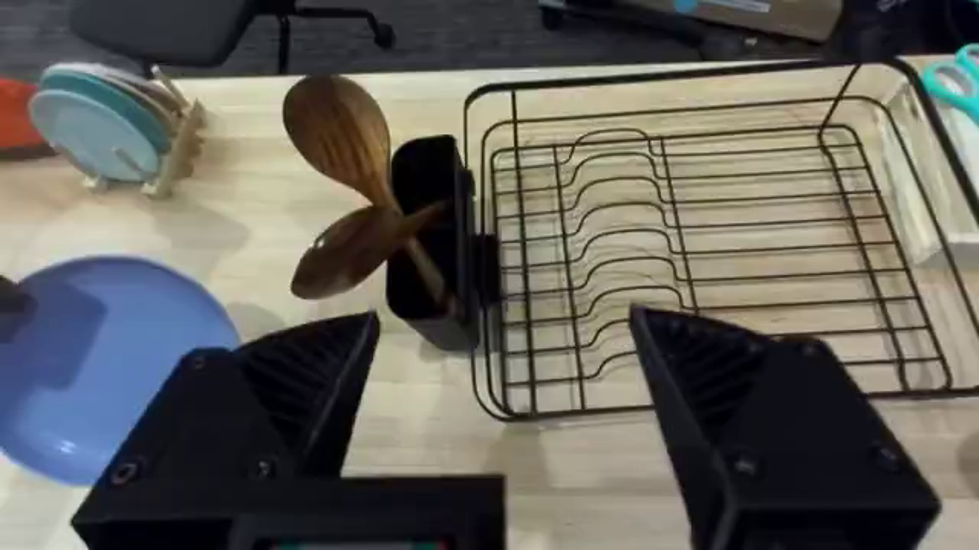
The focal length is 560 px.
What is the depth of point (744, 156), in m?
0.57
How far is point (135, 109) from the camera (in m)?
0.53
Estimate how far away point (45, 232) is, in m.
0.59
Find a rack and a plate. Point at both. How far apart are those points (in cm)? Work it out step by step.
Rack: at (698, 200), depth ≈ 54.9 cm
Plate: at (83, 129), depth ≈ 54.0 cm
Difference in the image plane ≈ 59.5 cm
Depth difference = 54.9 − 54.0 = 0.9 cm
Total distance = √(difference in the image plane² + depth difference²) = √(59.5² + 0.9²) = 59.5 cm
